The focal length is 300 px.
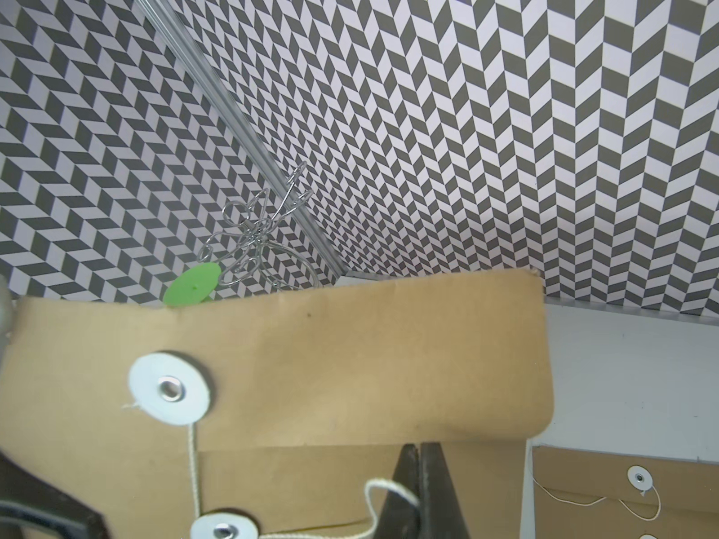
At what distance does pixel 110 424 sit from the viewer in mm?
113

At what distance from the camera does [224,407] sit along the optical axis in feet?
0.325

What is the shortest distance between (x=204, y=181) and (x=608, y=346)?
2.600 ft

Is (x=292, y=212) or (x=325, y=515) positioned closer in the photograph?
(x=325, y=515)

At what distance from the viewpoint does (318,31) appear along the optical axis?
0.449m

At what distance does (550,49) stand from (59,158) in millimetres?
679

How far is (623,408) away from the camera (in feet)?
1.180

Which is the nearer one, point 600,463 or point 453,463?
point 453,463

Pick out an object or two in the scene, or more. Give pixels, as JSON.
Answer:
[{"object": "white string", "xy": [381, 483]}]

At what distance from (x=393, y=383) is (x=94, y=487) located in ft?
0.402

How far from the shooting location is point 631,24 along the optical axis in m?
0.251

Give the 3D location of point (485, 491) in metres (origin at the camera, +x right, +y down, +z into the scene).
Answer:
(0.042, 0.070, 0.094)

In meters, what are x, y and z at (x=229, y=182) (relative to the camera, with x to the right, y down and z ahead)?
(-0.278, -0.176, 0.707)

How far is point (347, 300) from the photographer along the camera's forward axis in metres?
0.087

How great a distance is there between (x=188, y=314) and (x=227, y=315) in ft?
0.041

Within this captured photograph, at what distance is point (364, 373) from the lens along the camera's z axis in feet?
0.289

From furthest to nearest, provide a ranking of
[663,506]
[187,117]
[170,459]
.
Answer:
1. [187,117]
2. [663,506]
3. [170,459]

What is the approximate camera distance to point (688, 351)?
364 mm
